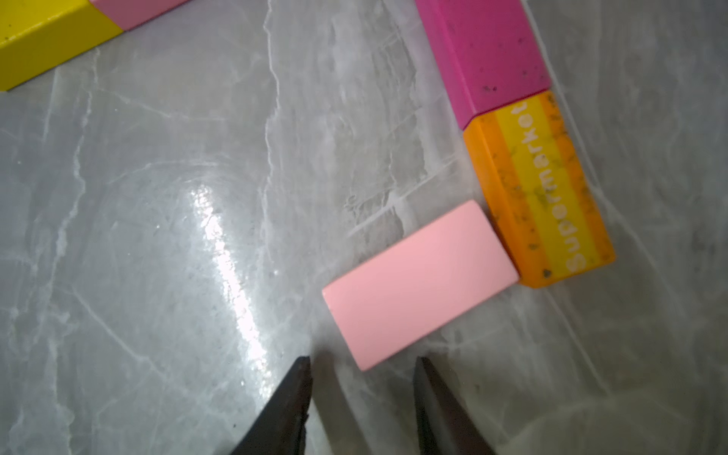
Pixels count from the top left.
fingertips to the light pink block under 7 cm?
Yes
